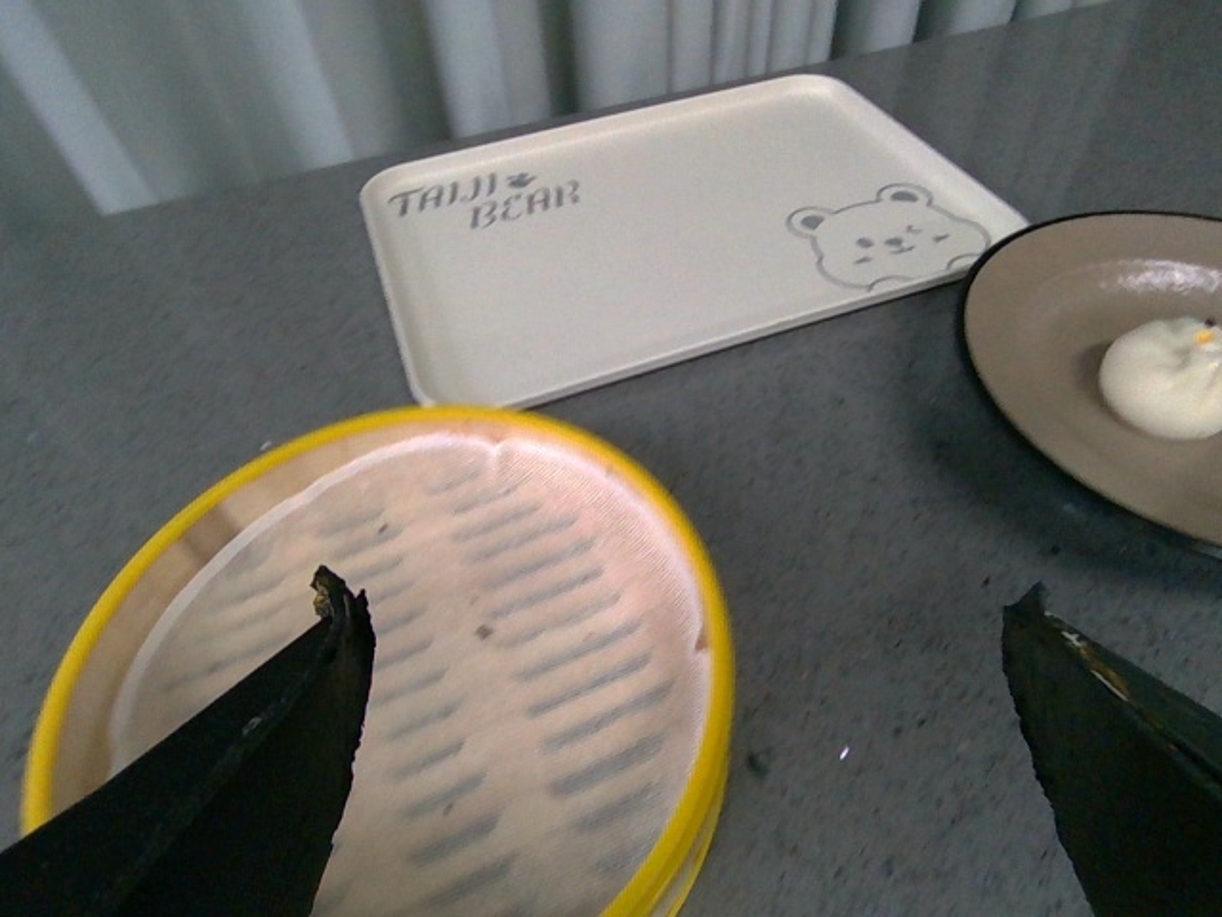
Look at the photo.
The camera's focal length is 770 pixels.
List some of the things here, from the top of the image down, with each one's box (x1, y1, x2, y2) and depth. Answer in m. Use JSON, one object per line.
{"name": "white rectangular tray", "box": [361, 76, 1025, 407], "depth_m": 0.485}
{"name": "brown plate", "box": [964, 212, 1222, 544], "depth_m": 0.383}

